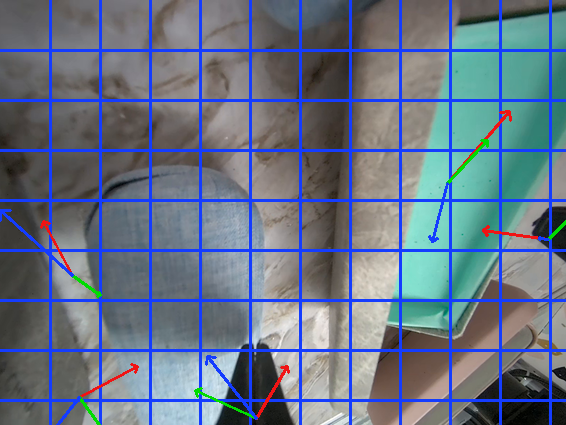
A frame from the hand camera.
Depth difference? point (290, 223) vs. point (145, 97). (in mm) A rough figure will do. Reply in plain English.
Point (290, 223) is farther by 53mm.
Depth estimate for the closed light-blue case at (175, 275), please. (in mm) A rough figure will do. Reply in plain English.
Roughly 73mm from the viewpoint.
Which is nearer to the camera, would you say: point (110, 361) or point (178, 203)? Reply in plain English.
Pretty sure it's point (178, 203).
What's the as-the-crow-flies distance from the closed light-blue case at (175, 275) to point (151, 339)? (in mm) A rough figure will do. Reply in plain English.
It's about 25mm.
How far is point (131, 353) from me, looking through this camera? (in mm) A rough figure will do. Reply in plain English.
Its depth is about 77mm.
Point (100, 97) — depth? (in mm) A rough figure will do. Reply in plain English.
I'd say 72mm.
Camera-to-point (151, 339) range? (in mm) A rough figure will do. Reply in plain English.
It's roughly 77mm from the lens.
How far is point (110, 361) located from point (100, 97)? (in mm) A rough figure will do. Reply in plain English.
About 121mm apart.
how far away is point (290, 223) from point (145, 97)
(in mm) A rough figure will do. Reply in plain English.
The distance is about 85mm.
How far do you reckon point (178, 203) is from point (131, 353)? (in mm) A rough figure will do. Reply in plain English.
It comes to 54mm.
